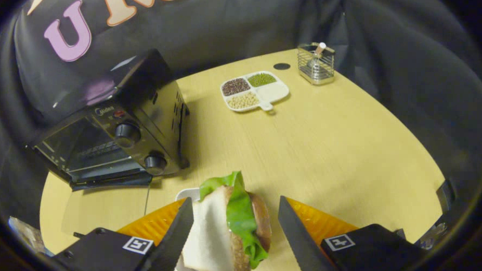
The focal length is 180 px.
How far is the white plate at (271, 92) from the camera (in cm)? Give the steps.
Real size ≈ 15.2 cm
Edge pixels: (223, 100), (286, 85)
Size in pixels = √((286 - 223)² + (100 - 85)²) = 65 px
Depth = focal length · real size / size in pixels = 180 · 15.2 / 65 = 42.1 cm
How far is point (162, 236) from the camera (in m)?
0.078
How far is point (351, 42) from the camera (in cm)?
56.7
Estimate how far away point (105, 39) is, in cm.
41.3
